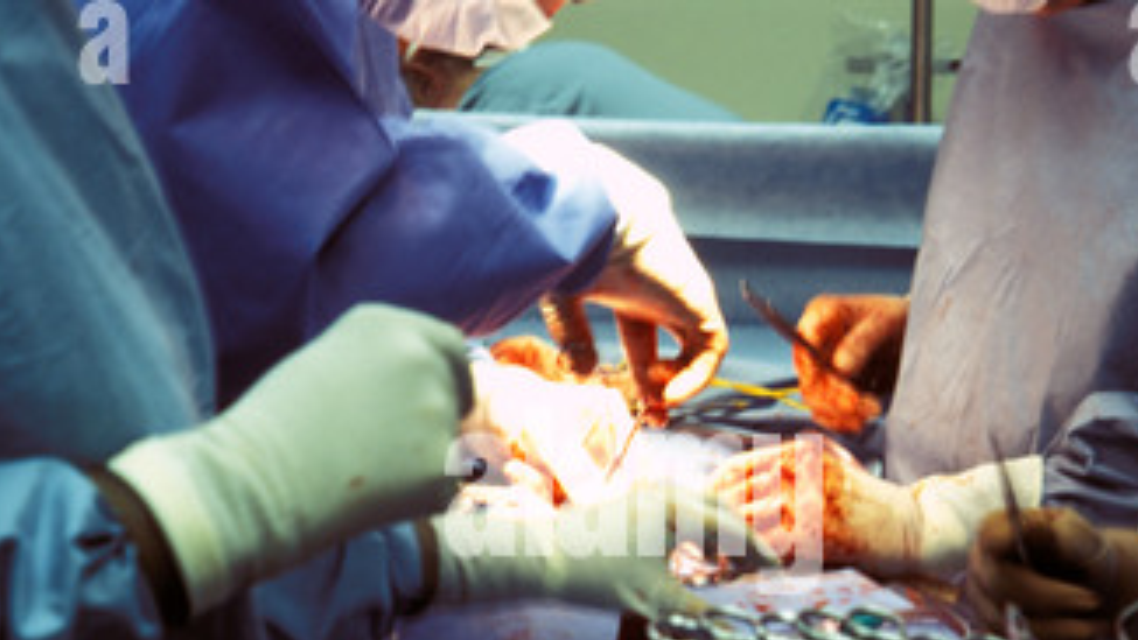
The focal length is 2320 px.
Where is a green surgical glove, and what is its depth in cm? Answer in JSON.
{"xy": [590, 550], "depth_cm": 142.6}
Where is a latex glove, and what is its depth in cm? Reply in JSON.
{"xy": [309, 452], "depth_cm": 117.3}
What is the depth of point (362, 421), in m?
1.191
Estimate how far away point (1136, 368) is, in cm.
188.2
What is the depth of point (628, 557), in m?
1.423
